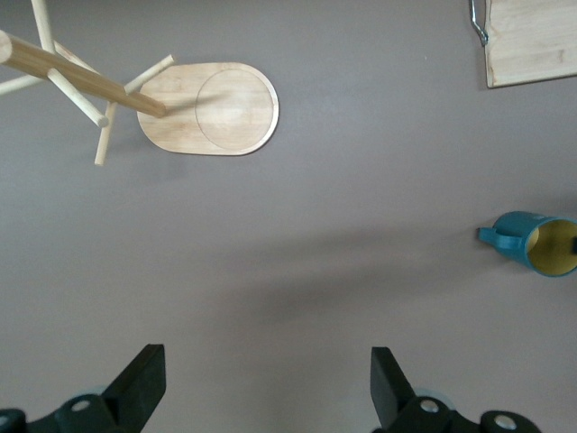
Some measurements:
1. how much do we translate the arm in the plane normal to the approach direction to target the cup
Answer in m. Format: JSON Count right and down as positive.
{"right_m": 0.323, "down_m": -0.010}
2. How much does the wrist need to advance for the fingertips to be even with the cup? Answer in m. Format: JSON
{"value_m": 0.301}
